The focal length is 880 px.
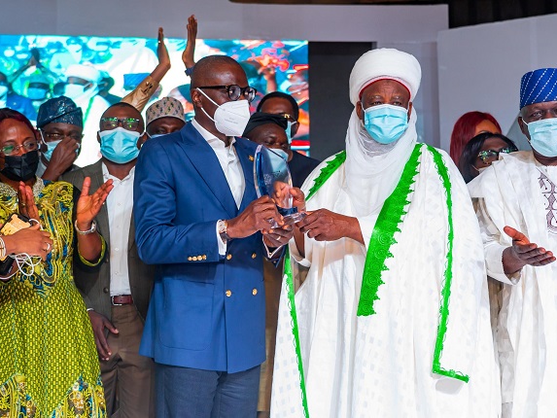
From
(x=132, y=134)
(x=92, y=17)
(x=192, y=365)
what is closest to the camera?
(x=192, y=365)

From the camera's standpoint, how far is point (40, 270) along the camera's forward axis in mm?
3494

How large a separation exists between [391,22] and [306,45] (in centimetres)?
77

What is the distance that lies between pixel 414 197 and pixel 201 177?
2.83 feet

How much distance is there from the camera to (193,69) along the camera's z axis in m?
3.74

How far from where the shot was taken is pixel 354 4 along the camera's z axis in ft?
24.0

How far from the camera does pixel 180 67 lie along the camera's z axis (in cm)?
696

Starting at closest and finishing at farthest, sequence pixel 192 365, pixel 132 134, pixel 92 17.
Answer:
pixel 192 365 → pixel 132 134 → pixel 92 17

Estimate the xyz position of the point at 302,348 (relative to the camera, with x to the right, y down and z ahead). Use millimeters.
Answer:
(101, 583, 3672)

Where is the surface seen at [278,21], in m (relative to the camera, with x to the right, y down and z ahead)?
(0.00, -1.52, 7.12)

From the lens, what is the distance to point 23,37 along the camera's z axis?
21.8ft

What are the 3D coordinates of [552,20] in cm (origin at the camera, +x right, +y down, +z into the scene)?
(210, -144, 678)

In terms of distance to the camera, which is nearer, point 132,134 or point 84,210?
point 84,210

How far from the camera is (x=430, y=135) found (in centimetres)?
746

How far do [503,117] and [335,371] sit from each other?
13.0ft

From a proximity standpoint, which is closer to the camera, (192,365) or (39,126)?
(192,365)

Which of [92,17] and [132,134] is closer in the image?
[132,134]

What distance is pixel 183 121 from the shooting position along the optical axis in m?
5.13

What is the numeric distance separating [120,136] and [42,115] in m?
0.85

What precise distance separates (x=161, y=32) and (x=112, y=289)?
2.63 metres

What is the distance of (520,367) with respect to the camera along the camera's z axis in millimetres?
3680

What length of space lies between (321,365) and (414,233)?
660mm

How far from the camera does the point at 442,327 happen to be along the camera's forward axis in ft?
11.1
